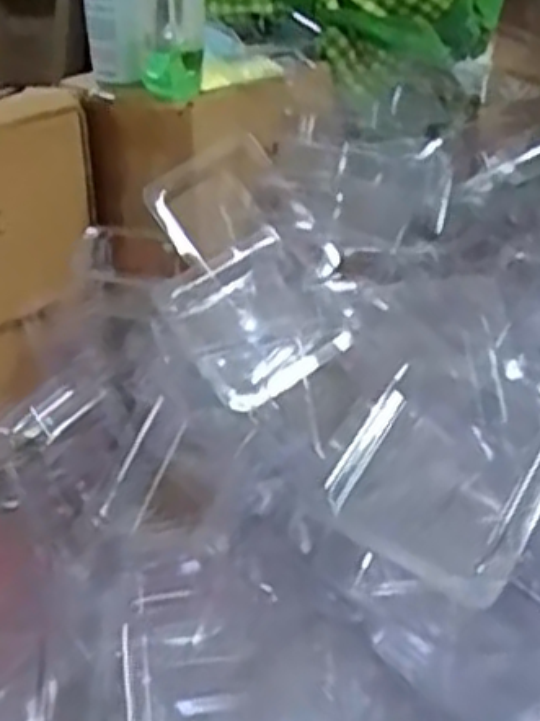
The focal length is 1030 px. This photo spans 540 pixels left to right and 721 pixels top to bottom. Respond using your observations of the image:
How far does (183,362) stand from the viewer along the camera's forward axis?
50.0cm

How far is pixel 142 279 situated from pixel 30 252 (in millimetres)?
100

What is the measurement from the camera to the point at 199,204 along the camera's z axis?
578mm

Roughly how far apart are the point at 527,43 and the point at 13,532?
1.672ft

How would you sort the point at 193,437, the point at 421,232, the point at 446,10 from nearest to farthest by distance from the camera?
1. the point at 193,437
2. the point at 421,232
3. the point at 446,10

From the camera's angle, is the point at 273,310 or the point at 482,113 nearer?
the point at 273,310

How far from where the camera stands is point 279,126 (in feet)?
1.93

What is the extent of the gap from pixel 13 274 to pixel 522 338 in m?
0.27

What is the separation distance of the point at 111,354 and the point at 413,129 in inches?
8.58

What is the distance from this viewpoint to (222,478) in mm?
498

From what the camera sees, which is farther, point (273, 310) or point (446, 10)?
point (446, 10)

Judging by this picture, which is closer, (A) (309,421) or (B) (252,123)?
(A) (309,421)

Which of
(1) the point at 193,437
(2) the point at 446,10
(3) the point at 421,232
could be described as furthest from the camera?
(2) the point at 446,10

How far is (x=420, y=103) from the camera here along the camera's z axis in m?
0.57

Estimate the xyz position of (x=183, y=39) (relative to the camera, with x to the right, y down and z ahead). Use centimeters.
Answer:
(-4.8, -18.0, 56.6)

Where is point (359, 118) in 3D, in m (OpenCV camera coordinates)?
(0.057, -0.154, 0.653)

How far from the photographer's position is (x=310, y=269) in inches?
20.95

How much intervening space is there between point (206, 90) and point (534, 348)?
226 mm

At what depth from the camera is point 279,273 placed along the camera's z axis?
52.5 centimetres

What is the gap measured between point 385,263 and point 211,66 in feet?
0.49

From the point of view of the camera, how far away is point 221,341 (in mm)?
506

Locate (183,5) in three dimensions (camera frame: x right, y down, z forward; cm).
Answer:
(-4.8, -19.9, 56.3)

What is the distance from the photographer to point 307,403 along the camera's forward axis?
505 mm
